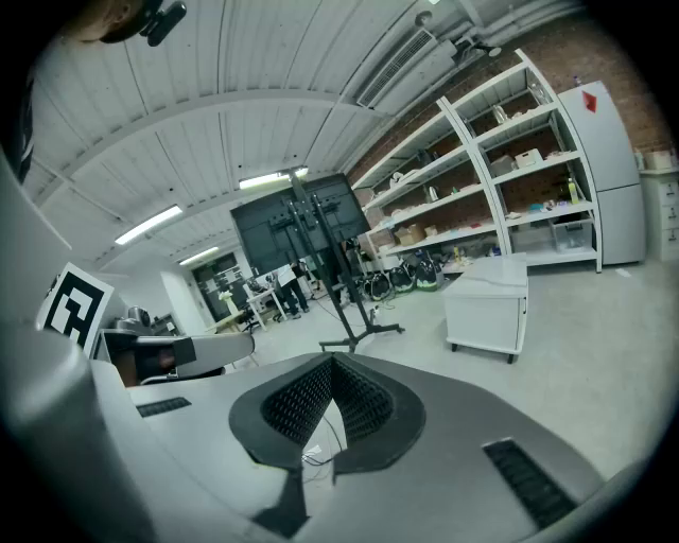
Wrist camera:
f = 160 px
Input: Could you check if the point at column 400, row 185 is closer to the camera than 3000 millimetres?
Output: Yep.
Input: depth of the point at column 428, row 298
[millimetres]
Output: 1780 millimetres.
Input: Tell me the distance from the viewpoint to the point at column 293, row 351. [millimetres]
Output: 1896 millimetres.
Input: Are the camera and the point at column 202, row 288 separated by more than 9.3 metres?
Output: Nope.
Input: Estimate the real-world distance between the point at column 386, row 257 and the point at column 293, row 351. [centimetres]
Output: 265.3 centimetres.
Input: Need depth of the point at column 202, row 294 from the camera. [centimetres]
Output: 423.5 centimetres.
